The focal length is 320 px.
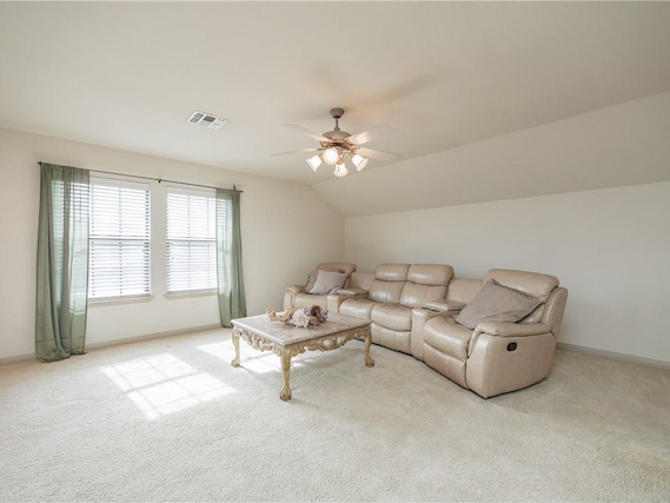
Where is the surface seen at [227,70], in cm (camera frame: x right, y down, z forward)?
(-77, -132, 233)

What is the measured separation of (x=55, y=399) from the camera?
2721mm

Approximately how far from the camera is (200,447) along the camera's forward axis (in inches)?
79.6

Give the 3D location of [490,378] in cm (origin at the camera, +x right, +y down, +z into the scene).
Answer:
(127, 104, 251)

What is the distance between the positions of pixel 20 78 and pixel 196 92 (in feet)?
4.07

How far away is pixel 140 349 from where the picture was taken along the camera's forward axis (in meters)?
3.98

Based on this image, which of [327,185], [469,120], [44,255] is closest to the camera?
[469,120]

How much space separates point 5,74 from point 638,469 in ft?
16.2

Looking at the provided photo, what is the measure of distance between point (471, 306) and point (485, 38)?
2336mm

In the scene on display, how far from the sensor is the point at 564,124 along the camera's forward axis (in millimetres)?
3017

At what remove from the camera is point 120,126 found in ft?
11.3

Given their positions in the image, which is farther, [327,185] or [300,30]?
[327,185]

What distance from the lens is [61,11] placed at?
180cm

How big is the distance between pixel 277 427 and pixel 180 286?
3.20 meters

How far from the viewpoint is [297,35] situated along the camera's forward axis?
1.94 meters

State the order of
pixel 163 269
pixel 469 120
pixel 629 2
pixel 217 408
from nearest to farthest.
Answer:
pixel 629 2, pixel 217 408, pixel 469 120, pixel 163 269

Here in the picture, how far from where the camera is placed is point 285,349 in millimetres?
2662

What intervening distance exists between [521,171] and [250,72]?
10.7 ft

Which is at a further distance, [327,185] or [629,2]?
[327,185]

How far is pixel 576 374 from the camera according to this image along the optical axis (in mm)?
3043

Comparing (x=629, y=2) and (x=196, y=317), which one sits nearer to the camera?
(x=629, y=2)

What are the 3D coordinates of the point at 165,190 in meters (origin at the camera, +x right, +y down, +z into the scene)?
(-2.36, -0.86, 4.55)

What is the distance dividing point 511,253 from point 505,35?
3133mm
